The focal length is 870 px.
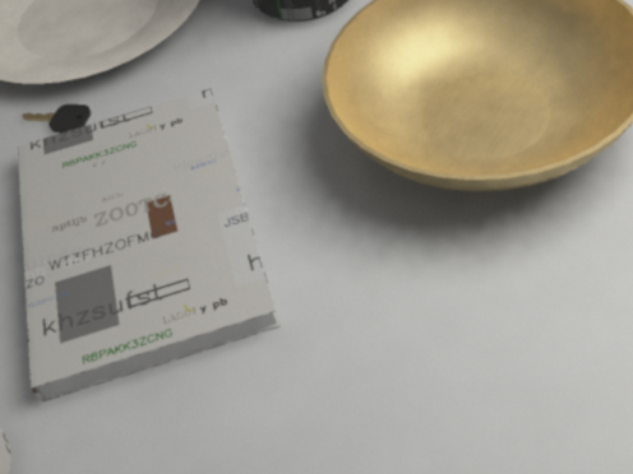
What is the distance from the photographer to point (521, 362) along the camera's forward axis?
440 millimetres

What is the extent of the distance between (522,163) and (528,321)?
0.110 metres

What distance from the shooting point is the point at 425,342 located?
0.458 meters

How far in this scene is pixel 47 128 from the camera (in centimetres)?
62.3

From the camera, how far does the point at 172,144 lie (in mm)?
567

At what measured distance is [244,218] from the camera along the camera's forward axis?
0.515 meters

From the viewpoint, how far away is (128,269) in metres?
0.505

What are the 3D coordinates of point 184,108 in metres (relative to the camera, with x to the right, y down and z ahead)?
(-0.088, -0.085, 0.588)

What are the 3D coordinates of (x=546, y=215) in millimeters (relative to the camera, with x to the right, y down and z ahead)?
(132, -12, 498)

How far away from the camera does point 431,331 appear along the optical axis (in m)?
0.461

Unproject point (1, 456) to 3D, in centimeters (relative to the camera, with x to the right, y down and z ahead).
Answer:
(-15.7, 11.0, 43.8)

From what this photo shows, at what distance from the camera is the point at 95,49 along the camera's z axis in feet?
2.191

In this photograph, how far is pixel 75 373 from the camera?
46.4 cm
